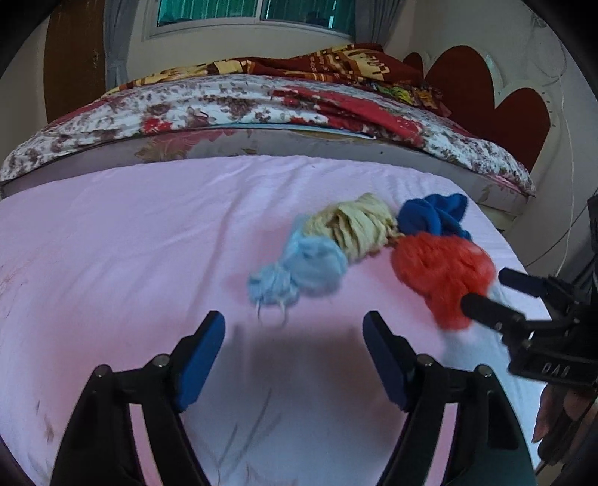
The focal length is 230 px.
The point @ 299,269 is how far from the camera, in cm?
Roughly 14.9 cm
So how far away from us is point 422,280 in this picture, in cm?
Roughly 16.6 cm
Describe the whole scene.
Several crumpled bundles in light blue, beige, dark blue and red lie on a surface covered with a pale pink sheet. Black gripper jaws reach in from the bottom, and another black gripper with part of a hand is at the right. Behind them is a bed with floral bedding and a dark red headboard, below a curtained window.
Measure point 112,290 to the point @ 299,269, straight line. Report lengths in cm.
Roughly 15.4 cm
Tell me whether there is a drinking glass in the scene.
No, there is no drinking glass in view.
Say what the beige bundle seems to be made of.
Soft, crumpled fabric
